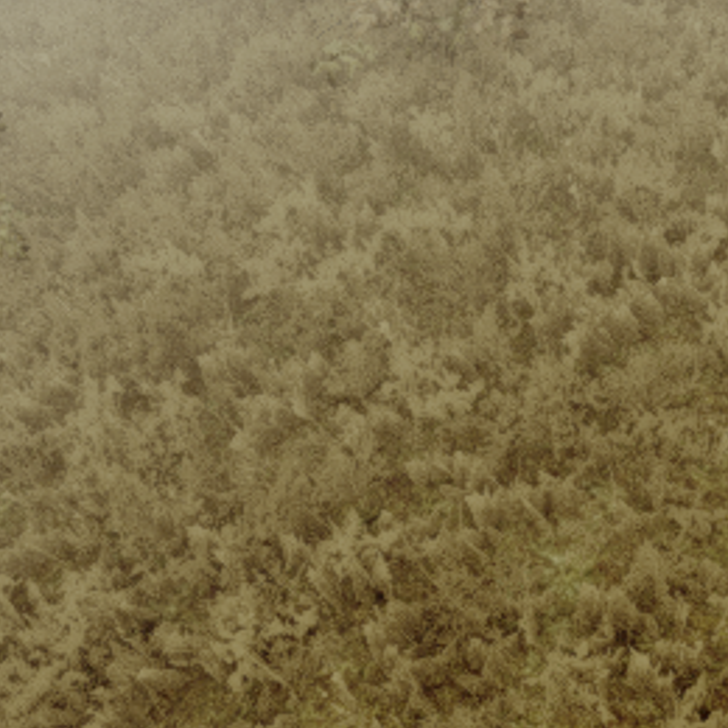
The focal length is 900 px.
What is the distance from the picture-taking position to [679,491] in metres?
4.95

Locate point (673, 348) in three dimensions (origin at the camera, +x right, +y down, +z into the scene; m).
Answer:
(2.01, -0.10, 5.50)

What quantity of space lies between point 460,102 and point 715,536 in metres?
4.08

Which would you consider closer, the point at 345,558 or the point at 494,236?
the point at 345,558

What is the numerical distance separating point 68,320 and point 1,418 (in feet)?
2.89

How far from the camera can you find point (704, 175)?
6523 millimetres

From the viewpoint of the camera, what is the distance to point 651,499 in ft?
16.7

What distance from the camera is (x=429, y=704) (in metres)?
4.75

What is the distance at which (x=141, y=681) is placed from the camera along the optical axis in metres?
4.96

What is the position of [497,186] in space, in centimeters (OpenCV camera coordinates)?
(100, -130, 639)

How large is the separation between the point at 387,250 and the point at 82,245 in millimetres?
2588

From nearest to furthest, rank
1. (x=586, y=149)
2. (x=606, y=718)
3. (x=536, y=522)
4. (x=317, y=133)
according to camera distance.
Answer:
(x=606, y=718)
(x=536, y=522)
(x=586, y=149)
(x=317, y=133)

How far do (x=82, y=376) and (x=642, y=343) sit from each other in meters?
3.97

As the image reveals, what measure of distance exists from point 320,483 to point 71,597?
1.48 meters

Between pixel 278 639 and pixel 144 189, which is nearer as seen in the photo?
pixel 278 639

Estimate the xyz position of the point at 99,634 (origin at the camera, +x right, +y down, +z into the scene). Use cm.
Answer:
(-143, 153, 555)

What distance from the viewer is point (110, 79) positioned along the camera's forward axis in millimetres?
9219

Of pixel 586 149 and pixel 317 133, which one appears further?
pixel 317 133

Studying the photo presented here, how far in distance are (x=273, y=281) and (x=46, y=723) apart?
3081mm

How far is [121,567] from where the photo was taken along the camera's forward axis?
6000mm

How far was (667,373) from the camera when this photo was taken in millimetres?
5616

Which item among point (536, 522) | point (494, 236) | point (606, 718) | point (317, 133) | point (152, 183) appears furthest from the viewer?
point (152, 183)

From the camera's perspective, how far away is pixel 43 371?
22.0ft
